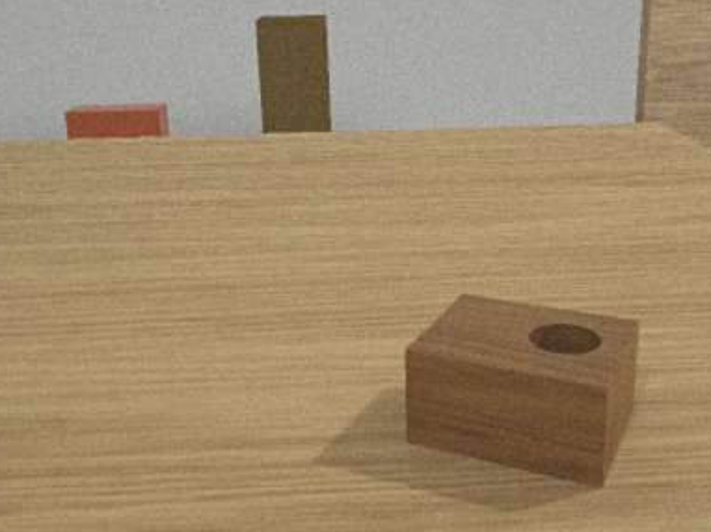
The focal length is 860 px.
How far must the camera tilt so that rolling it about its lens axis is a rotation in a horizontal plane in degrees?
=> 70
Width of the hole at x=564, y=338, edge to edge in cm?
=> 2
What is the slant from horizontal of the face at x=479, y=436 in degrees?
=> 90
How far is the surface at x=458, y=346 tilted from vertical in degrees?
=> 90
